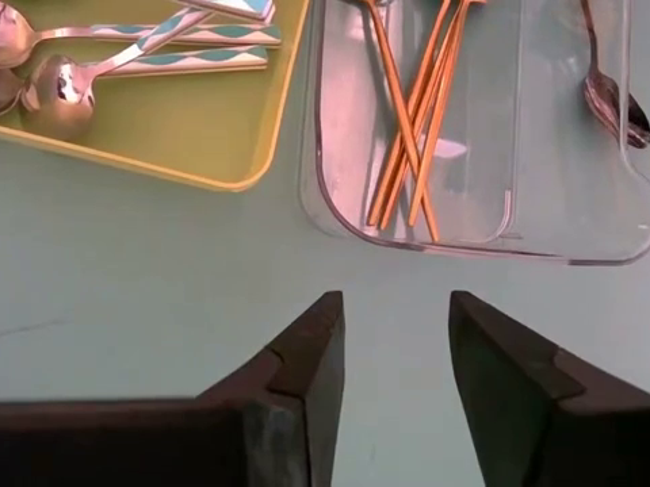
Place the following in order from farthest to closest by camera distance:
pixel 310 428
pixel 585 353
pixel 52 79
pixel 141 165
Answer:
pixel 585 353
pixel 52 79
pixel 141 165
pixel 310 428

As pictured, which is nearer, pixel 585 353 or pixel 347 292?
pixel 347 292

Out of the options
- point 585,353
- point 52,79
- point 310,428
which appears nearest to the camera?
point 310,428

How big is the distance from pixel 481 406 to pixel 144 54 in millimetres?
238

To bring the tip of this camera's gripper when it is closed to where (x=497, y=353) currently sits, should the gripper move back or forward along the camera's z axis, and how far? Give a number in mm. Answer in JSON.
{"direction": "back", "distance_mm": 34}

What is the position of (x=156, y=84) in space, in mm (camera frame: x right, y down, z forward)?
(-93, -88, 248)

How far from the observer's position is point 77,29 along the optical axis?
230mm

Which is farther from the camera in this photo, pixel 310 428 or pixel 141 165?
pixel 141 165

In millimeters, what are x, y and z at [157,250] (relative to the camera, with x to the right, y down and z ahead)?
(-90, 4, 245)

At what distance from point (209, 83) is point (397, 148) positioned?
11.9 cm

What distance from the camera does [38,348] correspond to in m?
0.227

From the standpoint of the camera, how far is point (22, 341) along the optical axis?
22.6 centimetres

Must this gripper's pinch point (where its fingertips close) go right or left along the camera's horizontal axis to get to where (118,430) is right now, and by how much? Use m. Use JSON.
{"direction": "left", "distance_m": 0.034}

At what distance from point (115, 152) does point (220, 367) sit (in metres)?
0.129

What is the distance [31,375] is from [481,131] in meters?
0.300

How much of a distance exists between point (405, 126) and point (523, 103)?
0.326 ft

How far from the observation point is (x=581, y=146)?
1.036ft

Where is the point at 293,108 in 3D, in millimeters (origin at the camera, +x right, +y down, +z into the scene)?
(-19, -82, 269)

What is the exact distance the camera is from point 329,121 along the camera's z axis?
0.897 feet

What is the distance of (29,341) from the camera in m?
0.227

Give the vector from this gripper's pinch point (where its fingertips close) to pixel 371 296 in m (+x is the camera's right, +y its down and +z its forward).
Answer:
(0.012, 0.014, 0.161)

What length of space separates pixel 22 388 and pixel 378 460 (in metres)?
0.193

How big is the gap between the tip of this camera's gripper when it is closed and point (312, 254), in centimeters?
15.8

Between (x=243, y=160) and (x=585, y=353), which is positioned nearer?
(x=243, y=160)

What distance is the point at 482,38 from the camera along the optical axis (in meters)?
0.303

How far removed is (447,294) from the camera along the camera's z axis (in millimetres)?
281

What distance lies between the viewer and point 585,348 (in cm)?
30.2
